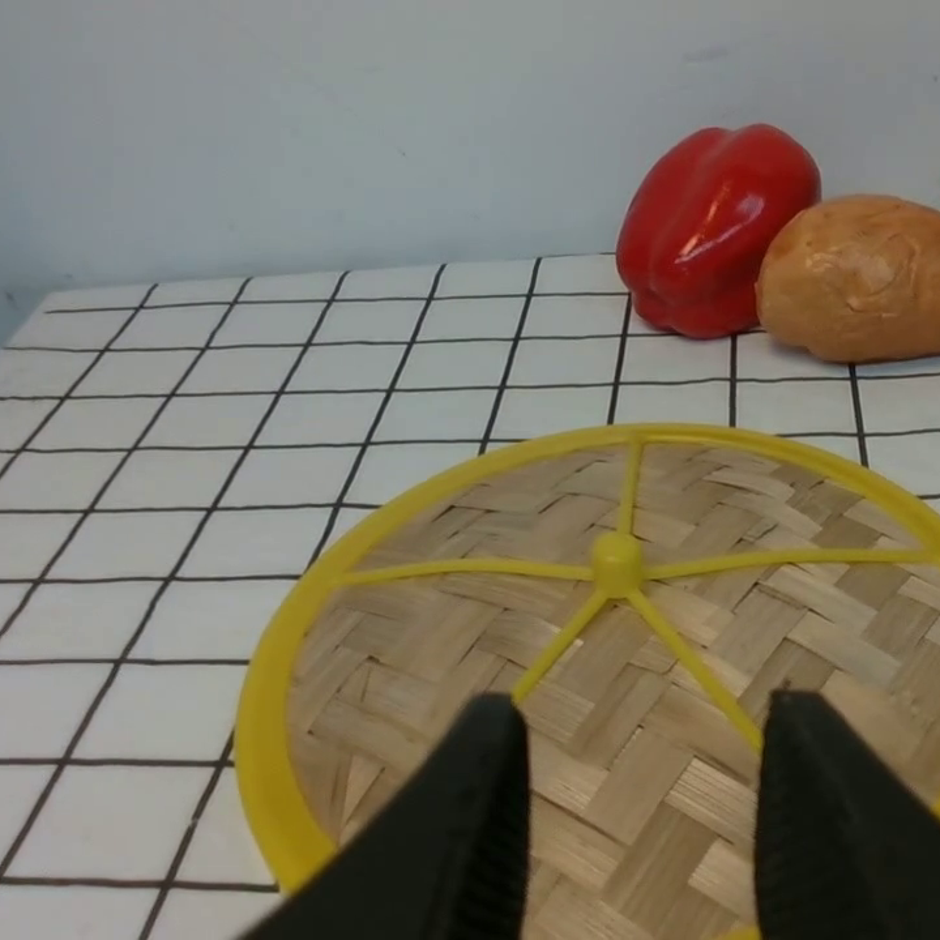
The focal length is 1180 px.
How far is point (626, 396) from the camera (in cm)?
46.1
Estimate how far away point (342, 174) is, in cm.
54.1
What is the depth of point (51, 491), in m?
0.434
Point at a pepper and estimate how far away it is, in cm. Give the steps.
Position in the image: (727, 184)
Opposite edges: (660, 330), (762, 124)
Apparent size = √((762 - 660)² + (330 - 124)²) = 230 px
Physical size ≈ 9.1 cm
Distance = focal length · physical size / apparent size = 1180 · 9.1 / 230 = 46.7 cm
